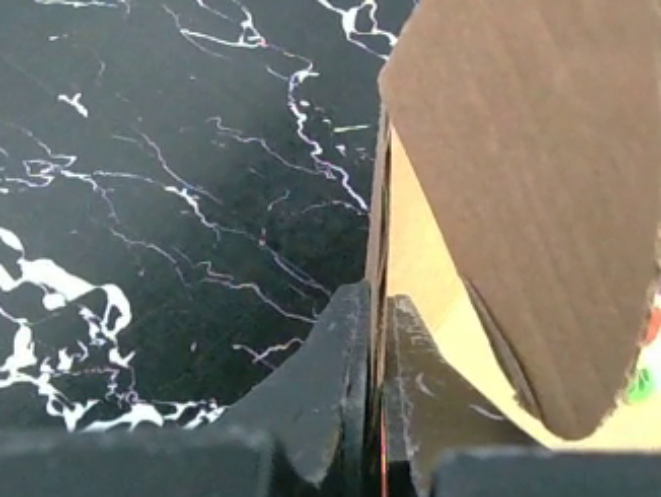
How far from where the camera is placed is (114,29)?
381 millimetres

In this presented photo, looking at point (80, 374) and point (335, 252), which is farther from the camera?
point (335, 252)

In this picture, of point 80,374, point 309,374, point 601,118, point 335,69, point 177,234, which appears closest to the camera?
point 601,118

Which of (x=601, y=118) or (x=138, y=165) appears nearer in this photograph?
(x=601, y=118)

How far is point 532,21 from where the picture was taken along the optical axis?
68mm

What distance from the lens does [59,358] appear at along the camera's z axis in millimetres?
328

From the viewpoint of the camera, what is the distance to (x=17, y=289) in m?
0.334

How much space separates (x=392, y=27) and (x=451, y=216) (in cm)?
33.0

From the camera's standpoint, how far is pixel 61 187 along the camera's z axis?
35.1 centimetres

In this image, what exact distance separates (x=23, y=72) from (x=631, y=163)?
1.155 ft

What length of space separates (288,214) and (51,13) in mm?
149

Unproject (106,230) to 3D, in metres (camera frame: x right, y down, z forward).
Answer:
(-0.096, -0.008, 0.348)

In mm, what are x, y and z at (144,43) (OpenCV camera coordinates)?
(-88, -98, 381)

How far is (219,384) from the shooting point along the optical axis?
1.094ft

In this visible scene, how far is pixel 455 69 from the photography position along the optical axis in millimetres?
83

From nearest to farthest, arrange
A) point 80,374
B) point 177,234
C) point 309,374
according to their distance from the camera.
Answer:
1. point 309,374
2. point 80,374
3. point 177,234

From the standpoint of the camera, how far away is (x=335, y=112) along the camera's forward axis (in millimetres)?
384

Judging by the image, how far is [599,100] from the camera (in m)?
0.065

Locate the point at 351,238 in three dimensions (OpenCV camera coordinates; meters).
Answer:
(0.010, -0.005, 0.364)

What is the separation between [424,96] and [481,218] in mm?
16

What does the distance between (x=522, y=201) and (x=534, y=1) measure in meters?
0.022

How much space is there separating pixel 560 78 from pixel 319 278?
0.951 feet

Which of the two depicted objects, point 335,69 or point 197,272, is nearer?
point 197,272
